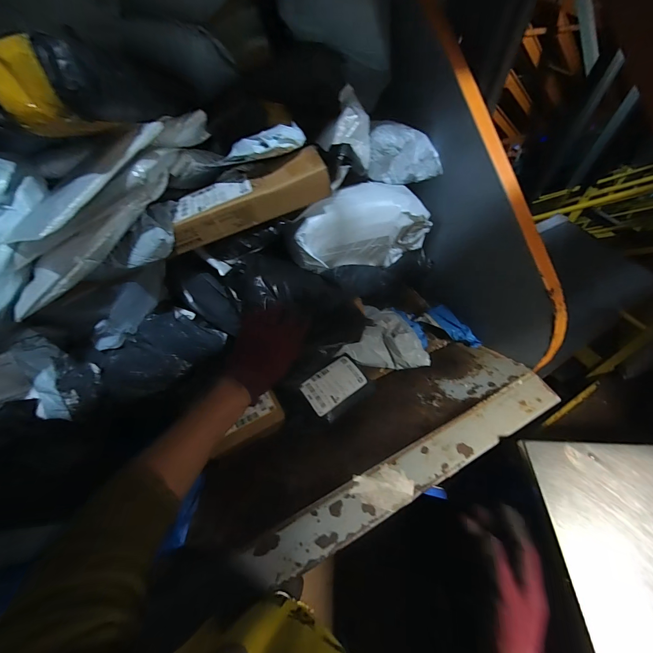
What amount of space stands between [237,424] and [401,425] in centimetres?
29.2

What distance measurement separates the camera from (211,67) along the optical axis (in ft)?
1.488

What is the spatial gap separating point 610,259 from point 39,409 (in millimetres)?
1758

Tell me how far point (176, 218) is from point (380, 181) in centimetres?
41.0

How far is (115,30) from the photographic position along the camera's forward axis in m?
0.378

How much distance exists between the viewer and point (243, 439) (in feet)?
1.768

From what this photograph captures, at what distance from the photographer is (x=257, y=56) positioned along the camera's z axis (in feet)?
1.549

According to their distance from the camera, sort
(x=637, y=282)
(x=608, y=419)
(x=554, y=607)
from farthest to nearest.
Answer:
(x=608, y=419) > (x=637, y=282) > (x=554, y=607)

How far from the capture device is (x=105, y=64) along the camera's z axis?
0.277 m

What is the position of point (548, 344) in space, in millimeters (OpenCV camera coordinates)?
(418, 34, 586)

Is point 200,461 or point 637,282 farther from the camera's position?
point 637,282

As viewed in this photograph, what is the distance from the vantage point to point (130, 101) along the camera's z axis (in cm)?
31.2

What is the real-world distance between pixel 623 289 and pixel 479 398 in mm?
1098

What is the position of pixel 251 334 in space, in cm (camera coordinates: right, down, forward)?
(-10.9, 1.2, 45.5)

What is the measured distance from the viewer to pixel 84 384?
0.514m

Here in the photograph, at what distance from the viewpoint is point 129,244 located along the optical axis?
424 millimetres

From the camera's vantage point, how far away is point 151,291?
551 millimetres

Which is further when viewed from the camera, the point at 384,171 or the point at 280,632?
the point at 384,171

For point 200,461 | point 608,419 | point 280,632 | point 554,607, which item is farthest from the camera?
point 608,419

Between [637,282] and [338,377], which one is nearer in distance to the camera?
[338,377]

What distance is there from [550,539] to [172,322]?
0.683 meters

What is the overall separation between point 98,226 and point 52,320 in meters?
0.236

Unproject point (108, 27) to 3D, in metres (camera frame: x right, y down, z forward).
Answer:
(-0.260, -0.356, 0.371)
